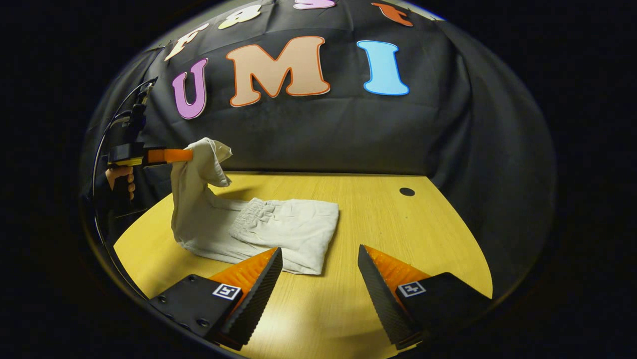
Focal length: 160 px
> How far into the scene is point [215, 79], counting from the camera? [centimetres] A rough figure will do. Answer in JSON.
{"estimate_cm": 44}
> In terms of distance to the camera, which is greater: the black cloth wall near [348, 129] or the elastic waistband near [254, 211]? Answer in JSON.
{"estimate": "black cloth wall"}
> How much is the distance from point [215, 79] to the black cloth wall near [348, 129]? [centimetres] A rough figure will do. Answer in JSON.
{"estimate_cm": 61}
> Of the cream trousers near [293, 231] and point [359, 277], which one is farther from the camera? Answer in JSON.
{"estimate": "cream trousers near [293, 231]"}
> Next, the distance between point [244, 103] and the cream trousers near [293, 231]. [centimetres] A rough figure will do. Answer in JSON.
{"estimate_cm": 55}
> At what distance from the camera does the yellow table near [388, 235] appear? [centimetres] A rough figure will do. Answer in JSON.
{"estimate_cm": 32}
